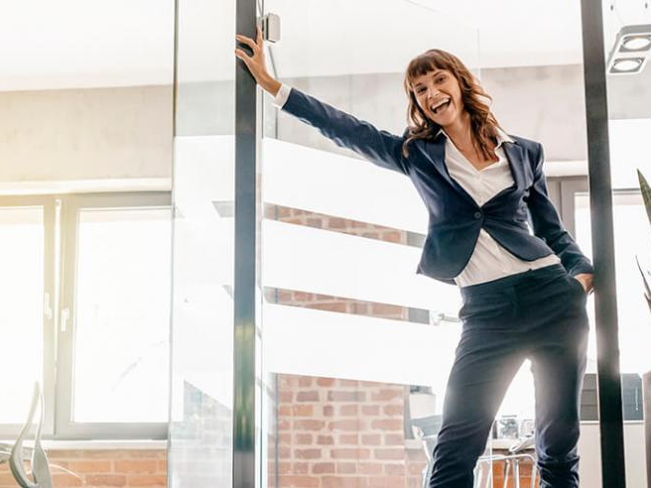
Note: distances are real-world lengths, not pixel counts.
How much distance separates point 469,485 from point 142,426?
174 inches

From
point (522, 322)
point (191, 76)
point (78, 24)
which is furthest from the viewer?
point (78, 24)

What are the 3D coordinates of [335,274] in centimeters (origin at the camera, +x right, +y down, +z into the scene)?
(2, 7, 284)

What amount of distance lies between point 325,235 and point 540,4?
3.32 meters

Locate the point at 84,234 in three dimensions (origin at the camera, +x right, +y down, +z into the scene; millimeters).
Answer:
(-1431, -56, 6830)

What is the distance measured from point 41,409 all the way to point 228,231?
3330 mm

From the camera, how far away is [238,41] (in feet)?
8.24

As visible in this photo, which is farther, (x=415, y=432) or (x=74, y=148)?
(x=74, y=148)

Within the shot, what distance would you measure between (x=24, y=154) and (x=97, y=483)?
1954mm

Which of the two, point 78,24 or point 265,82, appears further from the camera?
point 78,24

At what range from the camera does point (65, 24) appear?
592 cm

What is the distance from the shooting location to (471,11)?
19.3 ft

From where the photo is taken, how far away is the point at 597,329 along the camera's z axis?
232 cm

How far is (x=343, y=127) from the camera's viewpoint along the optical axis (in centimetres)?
253

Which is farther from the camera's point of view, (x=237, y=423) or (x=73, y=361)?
(x=73, y=361)

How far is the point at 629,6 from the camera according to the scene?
232 inches

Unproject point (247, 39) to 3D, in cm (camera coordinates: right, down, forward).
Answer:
(-17, -44, 250)

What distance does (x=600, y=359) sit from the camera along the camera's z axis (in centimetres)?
230

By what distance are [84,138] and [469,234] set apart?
467cm

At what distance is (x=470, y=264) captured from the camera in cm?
241

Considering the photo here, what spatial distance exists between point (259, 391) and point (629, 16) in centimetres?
411

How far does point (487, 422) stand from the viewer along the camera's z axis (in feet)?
7.66

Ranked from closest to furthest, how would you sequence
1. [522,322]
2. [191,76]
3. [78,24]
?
[522,322] < [191,76] < [78,24]
